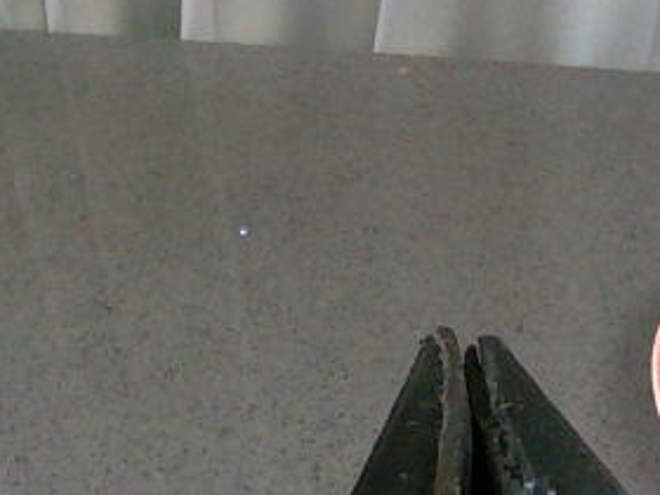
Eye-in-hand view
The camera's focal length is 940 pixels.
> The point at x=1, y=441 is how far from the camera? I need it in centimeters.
41.3 cm
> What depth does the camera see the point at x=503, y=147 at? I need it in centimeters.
61.2 cm
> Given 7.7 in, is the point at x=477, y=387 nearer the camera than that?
yes
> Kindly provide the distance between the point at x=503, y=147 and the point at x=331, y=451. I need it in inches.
11.1 in
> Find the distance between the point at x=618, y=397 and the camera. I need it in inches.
16.6 in
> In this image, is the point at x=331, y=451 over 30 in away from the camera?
no
